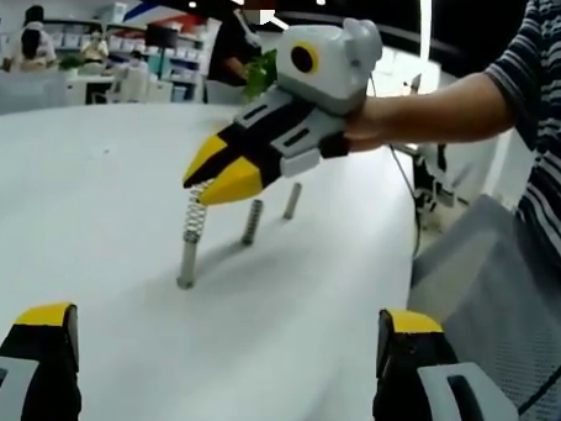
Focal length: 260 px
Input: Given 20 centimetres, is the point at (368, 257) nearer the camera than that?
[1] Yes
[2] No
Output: 2
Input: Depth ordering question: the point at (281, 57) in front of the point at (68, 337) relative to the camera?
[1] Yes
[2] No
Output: 2
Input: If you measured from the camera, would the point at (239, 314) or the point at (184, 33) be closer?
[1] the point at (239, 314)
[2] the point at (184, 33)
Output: 1
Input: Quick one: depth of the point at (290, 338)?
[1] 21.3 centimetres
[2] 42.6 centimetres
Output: 1
